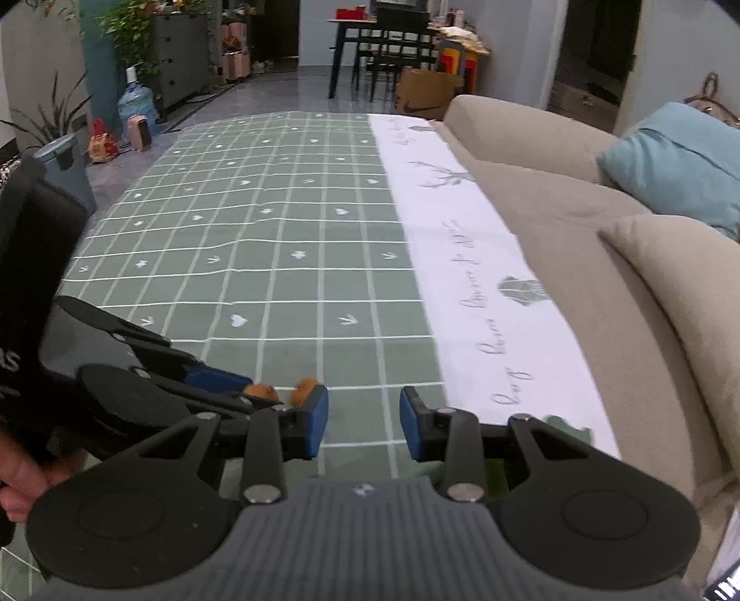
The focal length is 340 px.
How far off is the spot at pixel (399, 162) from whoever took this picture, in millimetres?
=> ~564 millimetres
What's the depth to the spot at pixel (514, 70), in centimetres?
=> ~170.1 centimetres
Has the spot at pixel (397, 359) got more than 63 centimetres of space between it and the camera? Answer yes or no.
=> No
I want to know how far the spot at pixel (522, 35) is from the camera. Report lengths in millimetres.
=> ~1503 millimetres
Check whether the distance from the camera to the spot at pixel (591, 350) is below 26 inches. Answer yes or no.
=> Yes
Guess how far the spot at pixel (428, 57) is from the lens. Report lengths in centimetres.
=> ~223.8 centimetres
